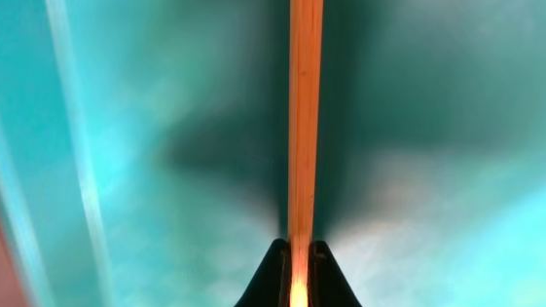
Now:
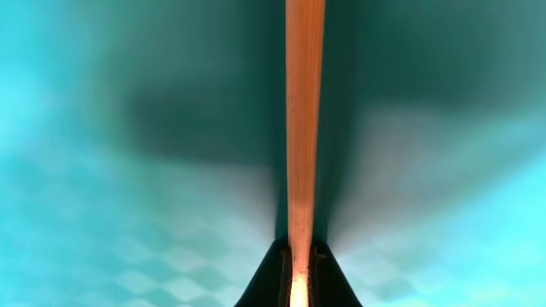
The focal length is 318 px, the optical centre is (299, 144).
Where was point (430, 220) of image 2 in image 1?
out of view
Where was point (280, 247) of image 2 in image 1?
on the gripper
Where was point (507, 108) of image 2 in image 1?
out of view
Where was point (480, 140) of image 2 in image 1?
out of view
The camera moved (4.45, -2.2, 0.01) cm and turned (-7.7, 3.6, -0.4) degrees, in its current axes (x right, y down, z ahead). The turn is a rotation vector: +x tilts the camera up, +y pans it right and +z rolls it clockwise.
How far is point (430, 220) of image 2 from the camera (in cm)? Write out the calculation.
In image 1: out of view, so can't triangulate
Depth by eye: about 8.8 cm
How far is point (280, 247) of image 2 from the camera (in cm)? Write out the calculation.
In image 1: it moves with the camera, so can't triangulate
Depth by eye: about 8.8 cm
